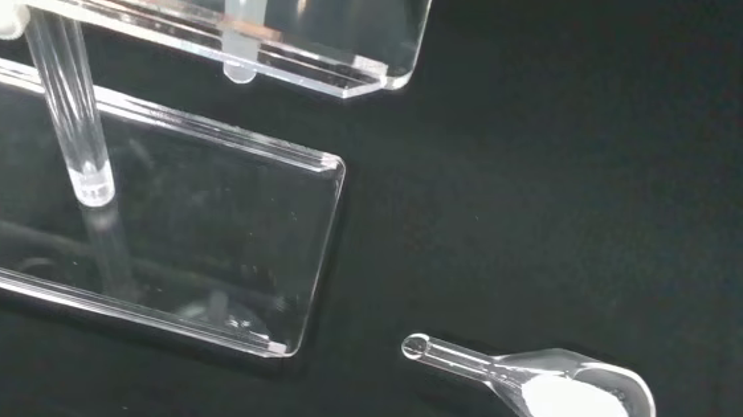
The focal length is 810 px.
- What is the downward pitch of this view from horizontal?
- 62°
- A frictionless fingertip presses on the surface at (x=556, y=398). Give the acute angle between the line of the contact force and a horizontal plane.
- 66°
